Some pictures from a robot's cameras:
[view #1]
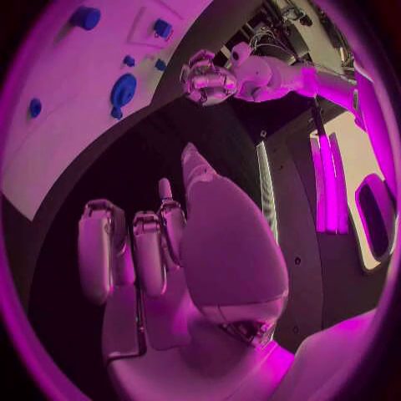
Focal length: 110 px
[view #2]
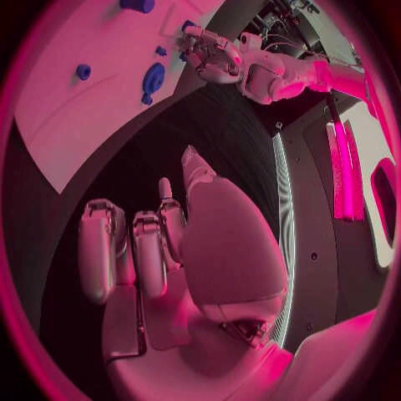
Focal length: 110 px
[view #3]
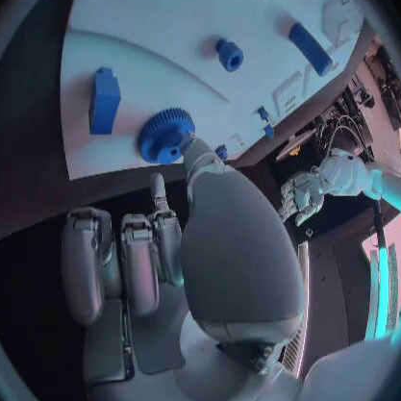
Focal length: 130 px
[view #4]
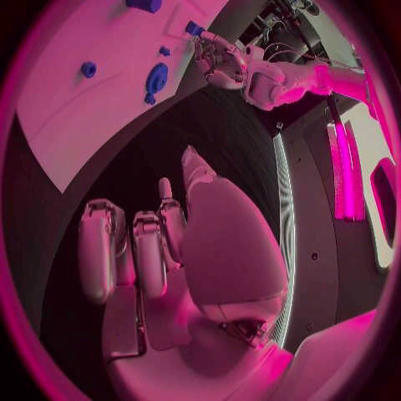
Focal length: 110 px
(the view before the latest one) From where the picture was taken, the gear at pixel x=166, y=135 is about eleven centimetres away.
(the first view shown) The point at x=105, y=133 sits twenty centimetres from the camera.
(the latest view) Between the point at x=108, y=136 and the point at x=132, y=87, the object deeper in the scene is the point at x=108, y=136.
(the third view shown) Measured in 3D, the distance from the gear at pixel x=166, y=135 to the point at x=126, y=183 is ten centimetres.
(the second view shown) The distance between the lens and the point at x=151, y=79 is seventeen centimetres.
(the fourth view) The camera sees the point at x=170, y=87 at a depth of twenty-seven centimetres.
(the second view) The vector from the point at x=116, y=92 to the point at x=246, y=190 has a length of eighty-seven centimetres.
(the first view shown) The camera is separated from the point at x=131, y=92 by sixteen centimetres.
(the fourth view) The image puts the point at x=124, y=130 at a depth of twenty-three centimetres.
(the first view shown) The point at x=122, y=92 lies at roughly fourteen centimetres from the camera.
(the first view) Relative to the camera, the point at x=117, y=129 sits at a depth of twenty-five centimetres.
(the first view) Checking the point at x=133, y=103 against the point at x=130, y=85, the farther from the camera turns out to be the point at x=133, y=103.
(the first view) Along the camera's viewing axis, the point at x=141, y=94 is twenty-three centimetres out.
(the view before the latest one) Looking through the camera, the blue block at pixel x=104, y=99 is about four centimetres away.
